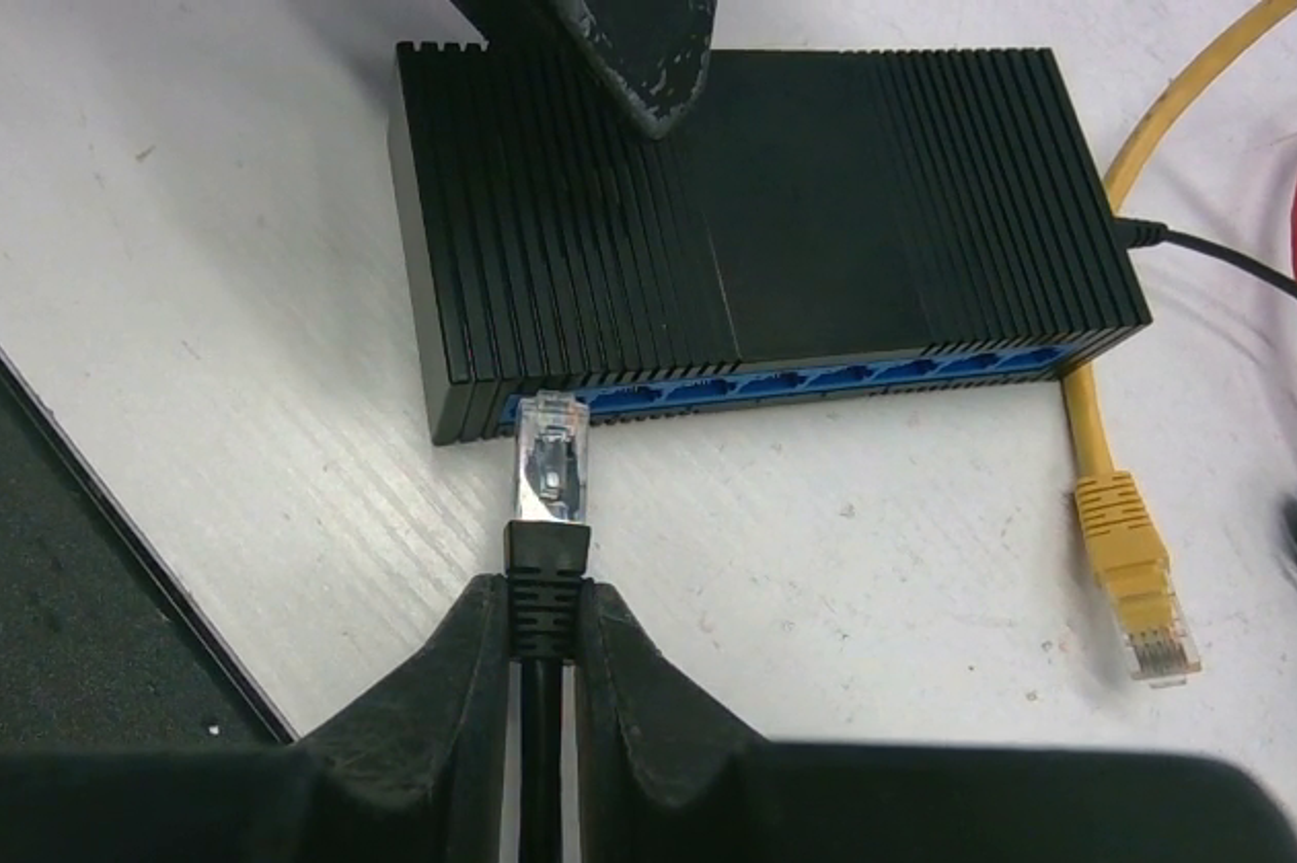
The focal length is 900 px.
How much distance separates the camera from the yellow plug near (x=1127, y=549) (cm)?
17.8 cm

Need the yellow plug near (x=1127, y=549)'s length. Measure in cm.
4.3 cm

